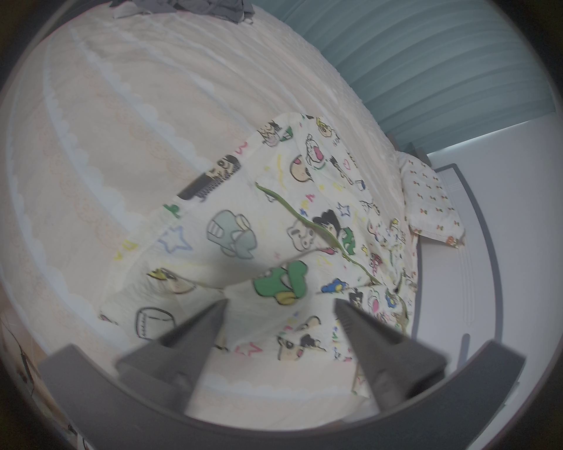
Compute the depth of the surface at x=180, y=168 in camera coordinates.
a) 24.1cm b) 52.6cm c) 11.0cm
c)
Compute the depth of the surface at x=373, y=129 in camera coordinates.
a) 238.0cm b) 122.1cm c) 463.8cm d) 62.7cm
d)
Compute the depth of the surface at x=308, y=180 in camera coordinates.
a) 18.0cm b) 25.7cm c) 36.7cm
a)
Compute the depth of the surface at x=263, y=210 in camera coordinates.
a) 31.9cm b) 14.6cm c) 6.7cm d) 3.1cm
b)
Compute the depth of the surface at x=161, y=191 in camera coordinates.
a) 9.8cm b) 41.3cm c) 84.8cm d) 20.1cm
a)
